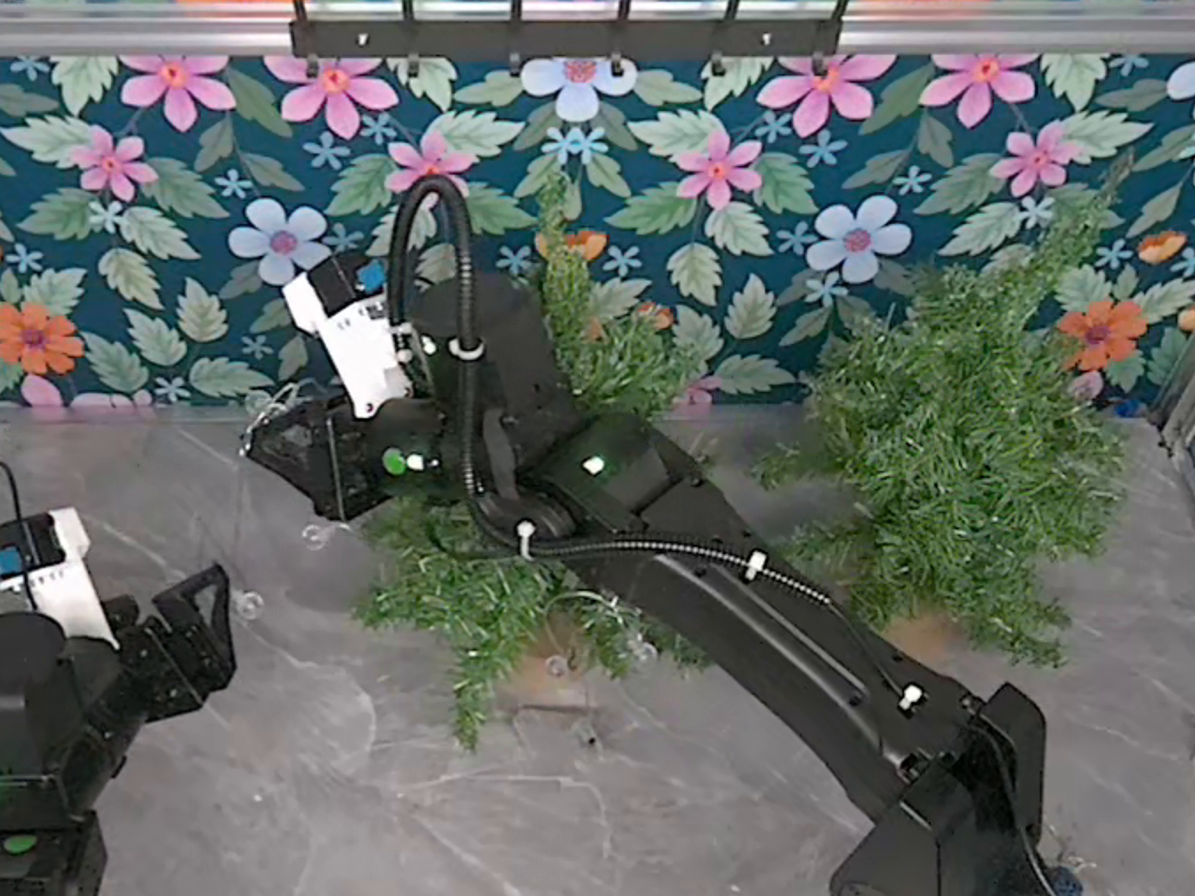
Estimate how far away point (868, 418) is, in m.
0.911
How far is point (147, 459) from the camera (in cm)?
120.5
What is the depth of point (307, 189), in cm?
107.6
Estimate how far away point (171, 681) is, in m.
0.756
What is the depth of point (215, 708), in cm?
103.3
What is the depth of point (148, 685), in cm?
76.0
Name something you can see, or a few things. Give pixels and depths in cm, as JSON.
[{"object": "black hook rail", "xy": [316, 39], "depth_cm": 93.3}]
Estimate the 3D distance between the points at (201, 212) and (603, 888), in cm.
64.0
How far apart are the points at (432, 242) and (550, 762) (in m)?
0.458
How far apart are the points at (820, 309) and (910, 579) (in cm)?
34.1
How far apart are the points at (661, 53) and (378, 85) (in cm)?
22.2
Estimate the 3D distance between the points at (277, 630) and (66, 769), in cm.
42.3
